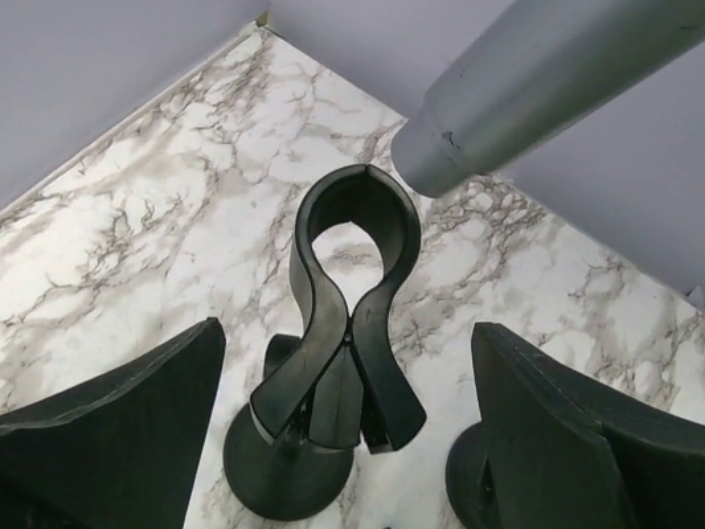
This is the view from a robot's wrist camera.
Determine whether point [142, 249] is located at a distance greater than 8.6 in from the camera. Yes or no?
Yes.
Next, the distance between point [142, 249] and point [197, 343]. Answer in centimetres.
41.9 cm.
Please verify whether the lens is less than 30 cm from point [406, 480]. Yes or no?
No.
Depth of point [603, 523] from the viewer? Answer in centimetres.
6.9 cm.
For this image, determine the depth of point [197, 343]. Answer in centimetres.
12.9 cm.
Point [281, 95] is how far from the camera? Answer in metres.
0.633 m.
